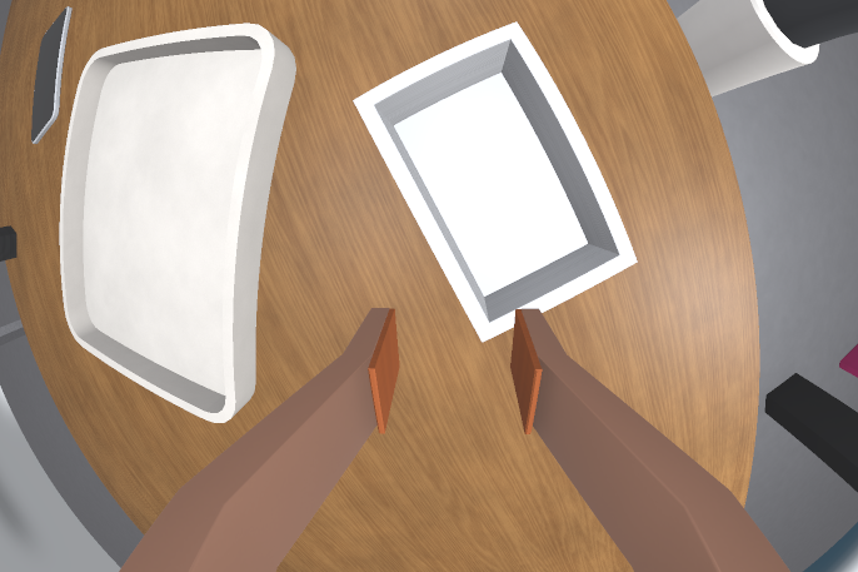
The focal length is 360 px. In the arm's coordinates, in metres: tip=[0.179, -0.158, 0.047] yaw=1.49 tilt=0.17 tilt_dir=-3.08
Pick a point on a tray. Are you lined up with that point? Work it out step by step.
Tray: pixel (498, 178)
Spot straight below the gripper: (459, 284)
Gap right in the image ≈ 0.019 m
Gap up in the image ≈ 0.057 m
Image right, in the arm's axes = (cos(yaw), sin(yaw)) = (cos(1.49), sin(1.49)) = (0.081, 0.997)
Image up, in the arm's axes = (-sin(yaw), cos(yaw)) = (-0.997, 0.081)
Move = gap right × image right + gap up × image up = 0.019 × (0.081, 0.997) + 0.057 × (-0.997, 0.081) = (-0.055, 0.024) m
Target = tip + move = (0.179, -0.158) + (-0.055, 0.024) = (0.124, -0.134) m
Length of the move = √((-0.055)² + 0.024²) = 0.060 m
Lined up (within 0.02 m)? 0.060 ≥ 0.02, so no
